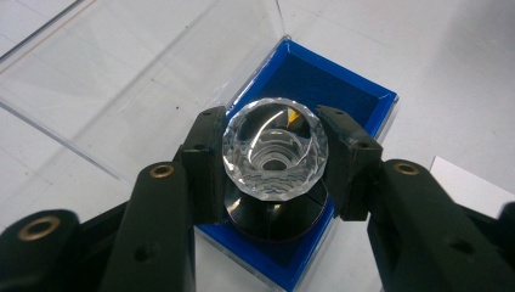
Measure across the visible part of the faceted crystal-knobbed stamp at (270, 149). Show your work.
Real span ≈ 3.5 cm
Edge pixels: (222, 149), (327, 149)
Apparent span = 327 - 222 = 105 px
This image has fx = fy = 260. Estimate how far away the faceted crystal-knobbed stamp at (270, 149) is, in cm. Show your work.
Depth = focal length * real span / apparent span = 260 * 3.5 / 105 = 8.7 cm
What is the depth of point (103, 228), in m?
0.068
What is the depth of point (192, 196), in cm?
8.1
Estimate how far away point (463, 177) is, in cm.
16.2
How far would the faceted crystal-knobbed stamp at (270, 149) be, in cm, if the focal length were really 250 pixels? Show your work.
Depth = focal length * real span / apparent span = 250 * 3.5 / 105 = 8.3 cm
